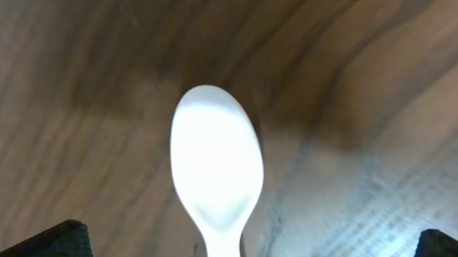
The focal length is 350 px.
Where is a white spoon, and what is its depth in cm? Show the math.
Pixel: (215, 147)
Edges: (182, 203), (256, 203)
Size in pixels = 256 − 182 = 74 px
Actual size ≈ 2.8 cm
Distance = focal length × actual size / size in pixels = 350 × 2.8 / 74 = 13.2 cm
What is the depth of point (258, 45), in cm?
12.4
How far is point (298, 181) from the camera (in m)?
0.131
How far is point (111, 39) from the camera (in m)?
0.131
